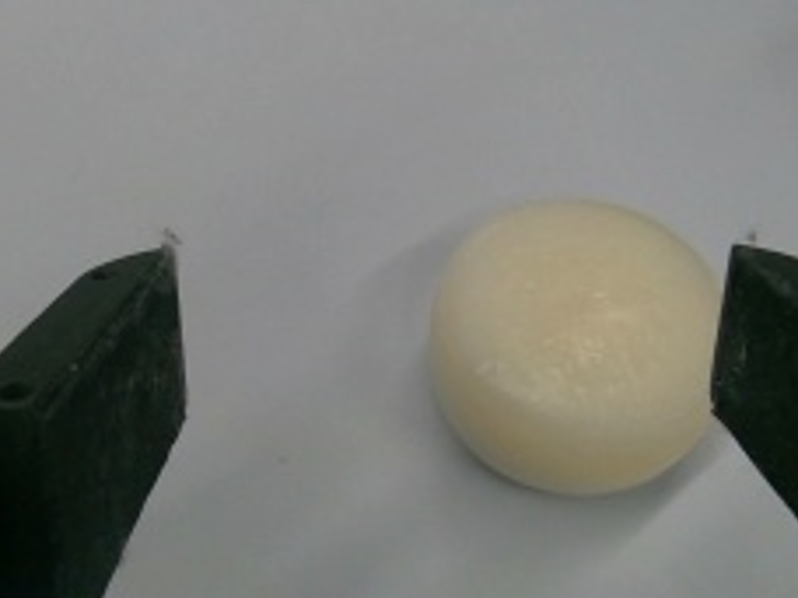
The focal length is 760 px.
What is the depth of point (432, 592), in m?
0.16
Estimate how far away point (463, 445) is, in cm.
17.9
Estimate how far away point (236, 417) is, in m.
0.18
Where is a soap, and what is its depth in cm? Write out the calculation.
Pixel: (575, 340)
Edges: (562, 494), (583, 201)
Span in pixels = sqrt((583 - 562)^2 + (494 - 201)^2) = 294 px
Real span ≈ 6.6 cm
Depth = focal length * real span / span in pixels = 760 * 6.6 / 294 = 17.1 cm
